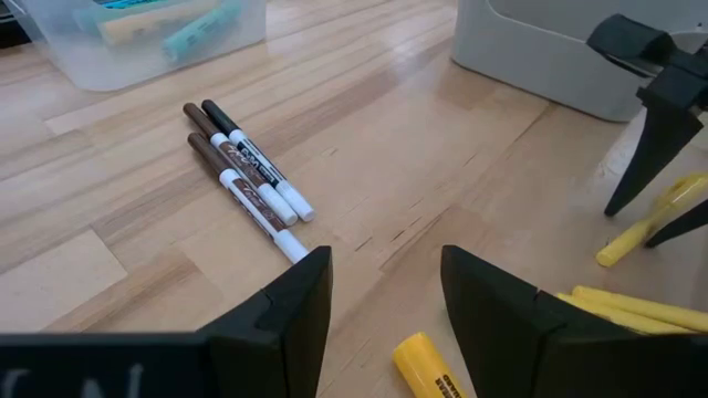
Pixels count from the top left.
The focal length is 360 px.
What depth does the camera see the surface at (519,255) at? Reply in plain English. The distance between the lens and the surface at (519,255) is 0.210 m.
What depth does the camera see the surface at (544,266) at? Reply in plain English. The distance between the lens and the surface at (544,266) is 0.206 m.
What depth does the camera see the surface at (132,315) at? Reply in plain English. The distance between the lens and the surface at (132,315) is 0.167 m.
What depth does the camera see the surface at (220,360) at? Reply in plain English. The distance between the lens and the surface at (220,360) is 0.038 m.
